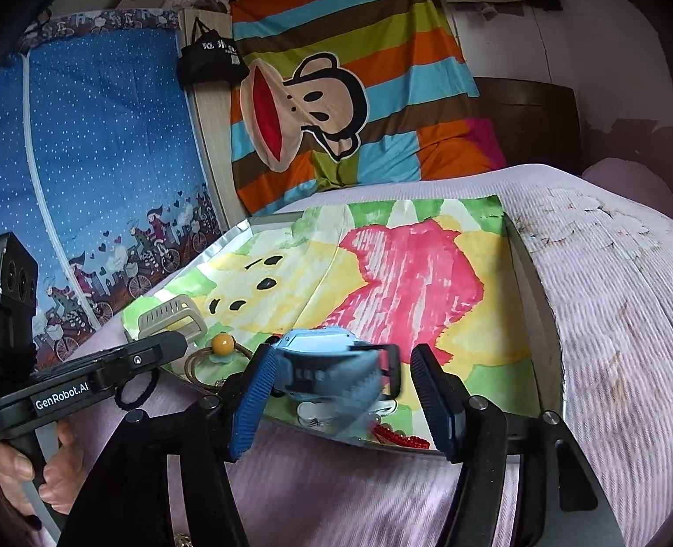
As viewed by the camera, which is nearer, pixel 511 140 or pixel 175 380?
pixel 175 380

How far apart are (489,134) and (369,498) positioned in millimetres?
1442

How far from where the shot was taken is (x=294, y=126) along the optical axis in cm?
117.2

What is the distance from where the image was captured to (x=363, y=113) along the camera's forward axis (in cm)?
118.0

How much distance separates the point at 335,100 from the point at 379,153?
0.436m

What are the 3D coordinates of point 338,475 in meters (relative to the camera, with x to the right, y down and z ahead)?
(0.001, 0.101, 0.108)

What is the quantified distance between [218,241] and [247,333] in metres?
0.173

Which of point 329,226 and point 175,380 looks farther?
point 329,226

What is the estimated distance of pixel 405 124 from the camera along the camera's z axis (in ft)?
3.567

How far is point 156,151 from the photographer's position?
2.639 ft

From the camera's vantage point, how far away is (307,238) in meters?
0.331

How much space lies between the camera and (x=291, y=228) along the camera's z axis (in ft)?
1.171

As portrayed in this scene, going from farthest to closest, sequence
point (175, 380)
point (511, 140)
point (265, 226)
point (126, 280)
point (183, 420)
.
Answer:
point (511, 140) → point (126, 280) → point (265, 226) → point (175, 380) → point (183, 420)

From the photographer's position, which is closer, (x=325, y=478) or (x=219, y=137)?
(x=325, y=478)

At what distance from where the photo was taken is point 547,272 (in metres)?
0.176

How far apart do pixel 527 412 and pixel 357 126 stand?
4.454ft

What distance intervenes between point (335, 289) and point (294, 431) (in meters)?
0.138

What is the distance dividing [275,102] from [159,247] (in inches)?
35.59

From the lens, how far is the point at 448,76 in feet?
3.196

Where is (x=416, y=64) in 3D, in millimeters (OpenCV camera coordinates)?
(387, -1035, 987)

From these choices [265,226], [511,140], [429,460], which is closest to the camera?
[429,460]

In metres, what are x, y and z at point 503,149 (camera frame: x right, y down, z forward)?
(0.874, -0.659, 1.104)

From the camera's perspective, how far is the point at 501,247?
0.730ft
